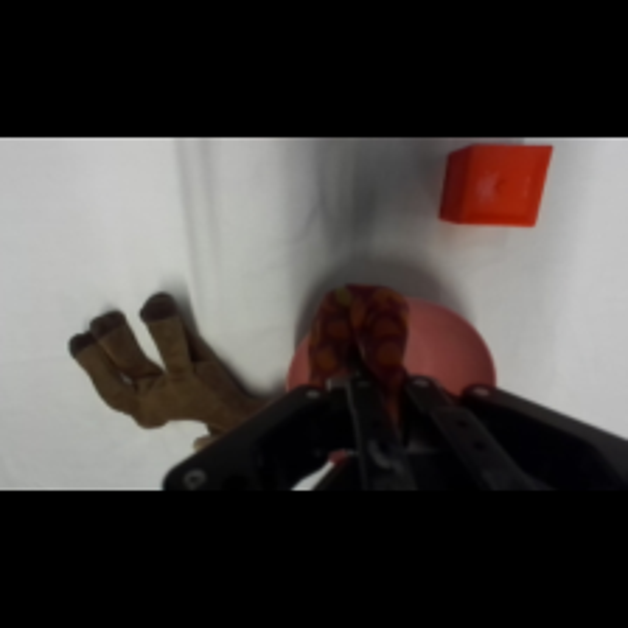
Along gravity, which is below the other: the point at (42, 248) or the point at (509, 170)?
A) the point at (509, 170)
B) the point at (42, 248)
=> B) the point at (42, 248)
